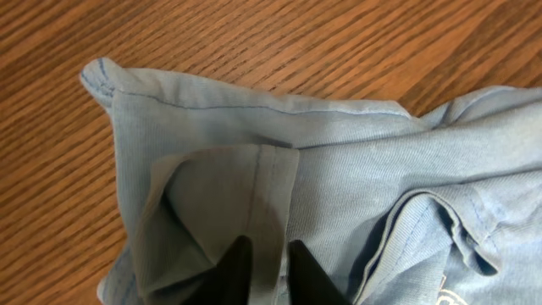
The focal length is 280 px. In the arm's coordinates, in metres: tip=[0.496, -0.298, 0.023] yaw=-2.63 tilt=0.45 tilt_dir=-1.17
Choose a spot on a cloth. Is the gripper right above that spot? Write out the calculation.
Cloth: at (403, 191)
Going straight down, the gripper lands at: (267, 238)
Gap right in the image ≈ 0.053 m
Gap up in the image ≈ 0.019 m
Image right, in the arm's axes = (cos(yaw), sin(yaw)) = (cos(-2.63), sin(-2.63)) = (-0.872, -0.490)
Image up, in the arm's axes = (-sin(yaw), cos(yaw)) = (0.490, -0.872)
Move = gap right · image right + gap up · image up = 0.053 · (-0.872, -0.490) + 0.019 · (0.490, -0.872) = (-0.037, -0.043) m
Target = tip + move = (0.496, -0.298) + (-0.037, -0.043) = (0.459, -0.341) m
Distance to move = √((-0.037)² + (-0.043)²) = 0.057 m
Lined up (within 0.02 m)? 0.057 ≥ 0.02, so no
